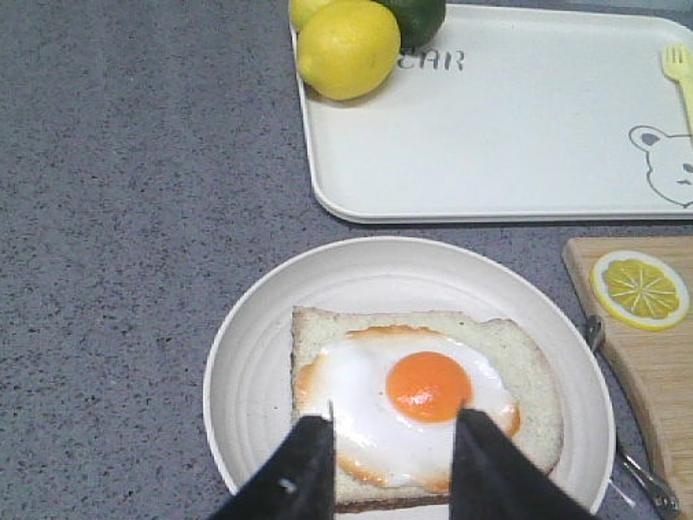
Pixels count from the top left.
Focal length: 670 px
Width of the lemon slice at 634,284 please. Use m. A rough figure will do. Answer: 0.06
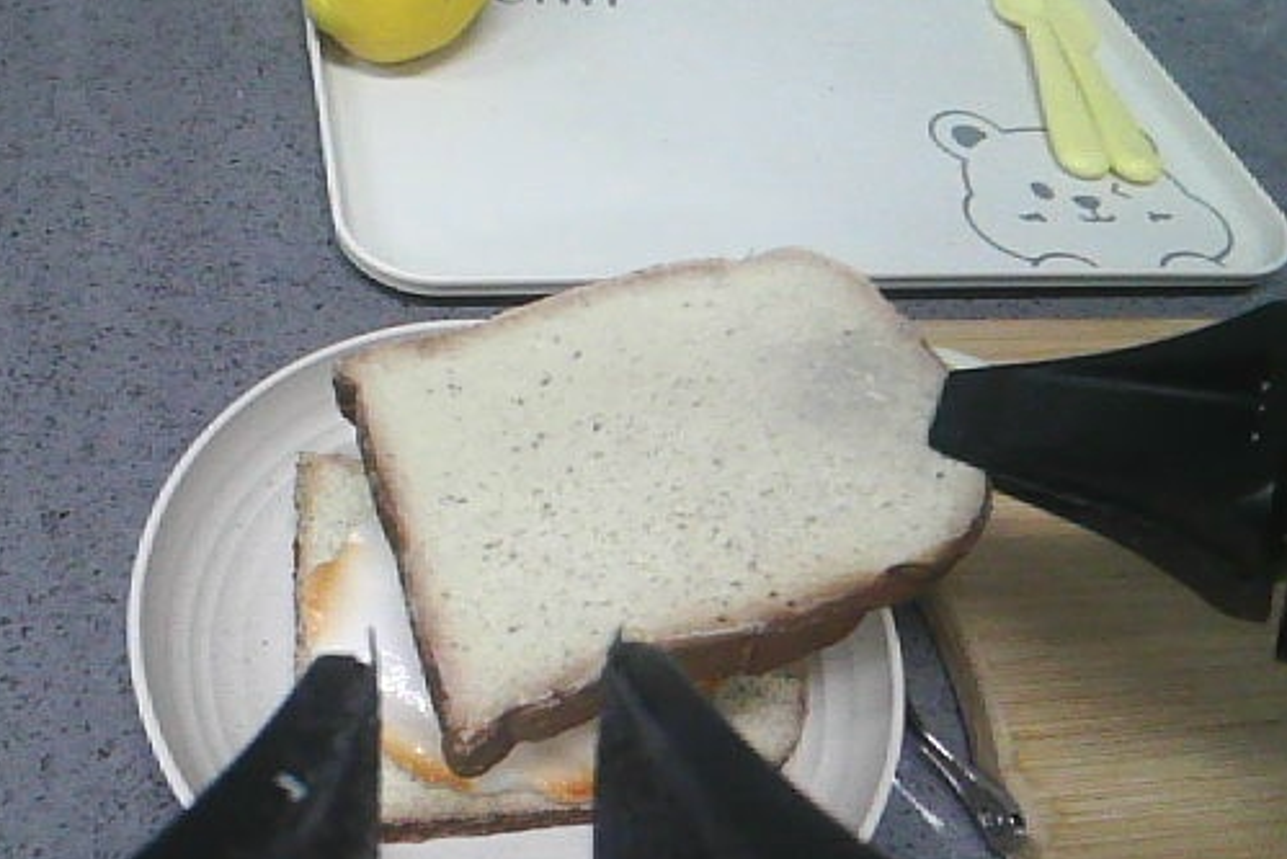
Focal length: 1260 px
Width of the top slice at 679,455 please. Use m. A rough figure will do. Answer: 0.13
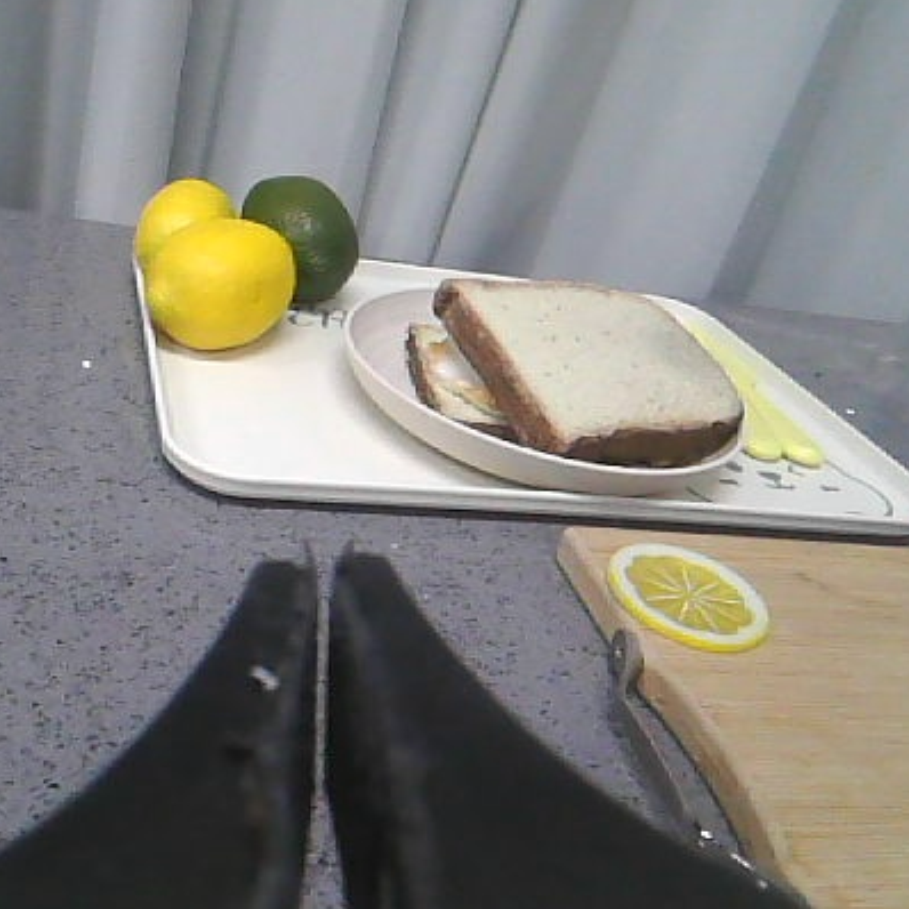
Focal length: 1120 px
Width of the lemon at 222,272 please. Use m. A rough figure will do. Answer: 0.07
